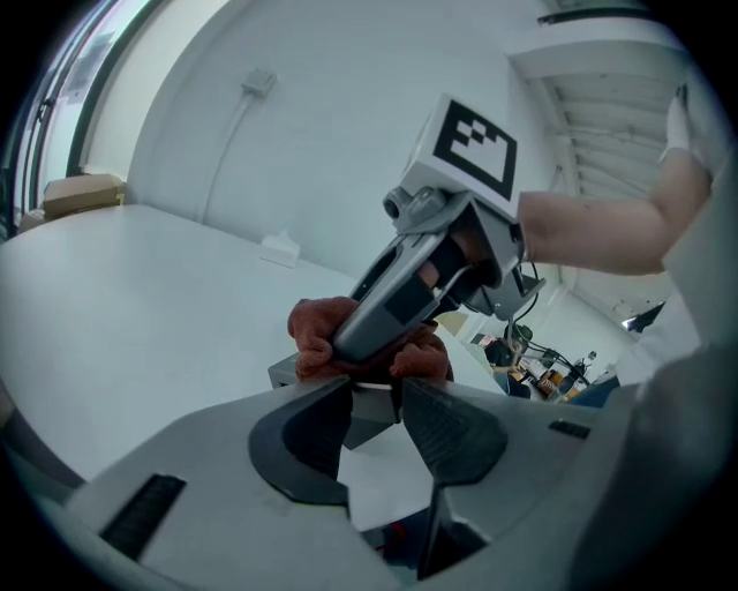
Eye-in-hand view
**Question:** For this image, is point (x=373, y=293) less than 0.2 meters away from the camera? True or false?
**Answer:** true

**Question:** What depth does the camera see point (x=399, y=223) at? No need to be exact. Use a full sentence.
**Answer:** The depth of point (x=399, y=223) is 0.15 meters.

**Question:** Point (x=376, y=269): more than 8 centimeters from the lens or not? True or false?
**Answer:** true

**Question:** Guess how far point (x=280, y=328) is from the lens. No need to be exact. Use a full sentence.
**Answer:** The range from the camera to point (x=280, y=328) is 0.24 meters.

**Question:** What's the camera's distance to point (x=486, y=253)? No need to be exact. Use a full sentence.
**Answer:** From where the picture was taken, point (x=486, y=253) is about 0.11 meters away.

